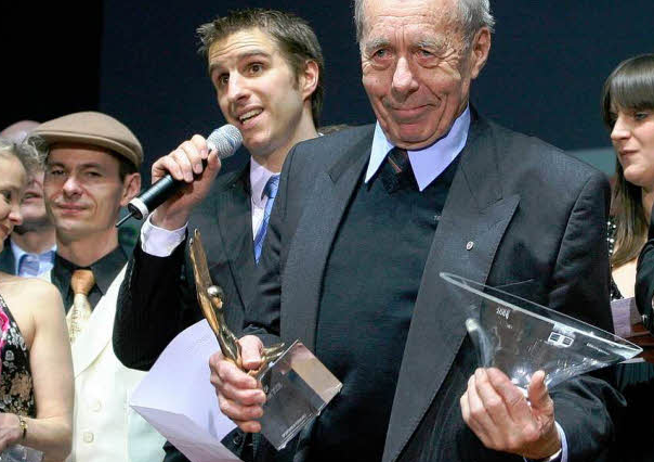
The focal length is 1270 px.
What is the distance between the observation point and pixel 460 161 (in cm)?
222

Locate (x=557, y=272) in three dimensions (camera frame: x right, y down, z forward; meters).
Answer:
(0.38, 0.07, 2.10)

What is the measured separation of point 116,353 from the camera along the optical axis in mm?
2735

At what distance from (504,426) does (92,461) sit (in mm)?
1623

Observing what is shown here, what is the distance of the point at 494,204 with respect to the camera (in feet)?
7.01

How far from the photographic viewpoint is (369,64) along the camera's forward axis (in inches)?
89.4

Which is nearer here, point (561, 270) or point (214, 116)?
point (561, 270)

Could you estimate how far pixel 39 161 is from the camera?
3496mm

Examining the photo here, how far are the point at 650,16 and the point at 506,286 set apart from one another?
206 centimetres

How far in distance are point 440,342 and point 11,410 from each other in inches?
54.0

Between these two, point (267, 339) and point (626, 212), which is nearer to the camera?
point (267, 339)

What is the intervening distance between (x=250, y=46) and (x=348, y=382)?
1402mm

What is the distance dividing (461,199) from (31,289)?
141cm

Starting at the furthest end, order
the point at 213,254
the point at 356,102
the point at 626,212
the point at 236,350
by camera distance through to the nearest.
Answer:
the point at 356,102 → the point at 626,212 → the point at 213,254 → the point at 236,350

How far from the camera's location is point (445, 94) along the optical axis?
7.39ft

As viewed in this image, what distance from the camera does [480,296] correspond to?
72.7 inches

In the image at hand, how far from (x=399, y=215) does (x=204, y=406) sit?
48cm

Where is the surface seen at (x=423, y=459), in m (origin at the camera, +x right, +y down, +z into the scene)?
(0.15, 0.36, 2.00)

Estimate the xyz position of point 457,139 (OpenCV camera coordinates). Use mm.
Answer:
(237, -166, 2289)

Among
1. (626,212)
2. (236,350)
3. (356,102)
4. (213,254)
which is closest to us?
(236,350)

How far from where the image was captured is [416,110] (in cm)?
224

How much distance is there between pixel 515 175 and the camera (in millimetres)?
2177

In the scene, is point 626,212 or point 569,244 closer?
point 569,244
